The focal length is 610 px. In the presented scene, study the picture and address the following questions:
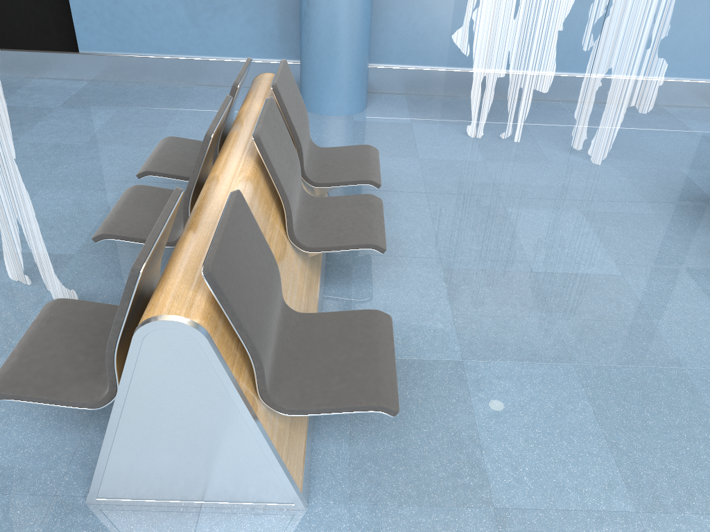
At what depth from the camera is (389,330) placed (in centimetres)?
225

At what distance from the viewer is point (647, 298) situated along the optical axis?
3174mm

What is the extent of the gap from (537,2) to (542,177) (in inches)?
48.9

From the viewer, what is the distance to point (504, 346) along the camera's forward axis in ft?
9.18

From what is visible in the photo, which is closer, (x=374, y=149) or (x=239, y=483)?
(x=239, y=483)

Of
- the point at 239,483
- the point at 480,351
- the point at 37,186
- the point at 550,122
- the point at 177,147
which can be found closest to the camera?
the point at 239,483

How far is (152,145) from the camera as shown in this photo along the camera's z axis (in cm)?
453

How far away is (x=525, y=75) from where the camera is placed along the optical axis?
464 centimetres

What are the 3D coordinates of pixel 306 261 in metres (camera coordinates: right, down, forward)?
(-0.23, -0.02, 2.92)

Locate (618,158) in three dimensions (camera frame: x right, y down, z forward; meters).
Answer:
(2.03, -0.82, 4.72)

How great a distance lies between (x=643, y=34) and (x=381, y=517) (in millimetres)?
3605

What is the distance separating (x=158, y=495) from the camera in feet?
6.61

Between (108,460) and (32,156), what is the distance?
10.2 feet

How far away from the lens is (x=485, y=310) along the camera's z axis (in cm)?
302

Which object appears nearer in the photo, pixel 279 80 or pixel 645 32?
pixel 279 80

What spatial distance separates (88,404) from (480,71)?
381 cm

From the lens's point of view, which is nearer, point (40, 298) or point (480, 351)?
point (480, 351)

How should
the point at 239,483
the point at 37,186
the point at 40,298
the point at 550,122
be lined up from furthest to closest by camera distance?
the point at 550,122, the point at 37,186, the point at 40,298, the point at 239,483

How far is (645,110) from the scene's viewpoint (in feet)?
13.9

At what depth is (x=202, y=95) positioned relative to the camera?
5.52 m

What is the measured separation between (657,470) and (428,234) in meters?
1.79

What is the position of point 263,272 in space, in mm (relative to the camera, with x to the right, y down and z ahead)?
(-300, 22, 2025)

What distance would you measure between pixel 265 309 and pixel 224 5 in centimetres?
433
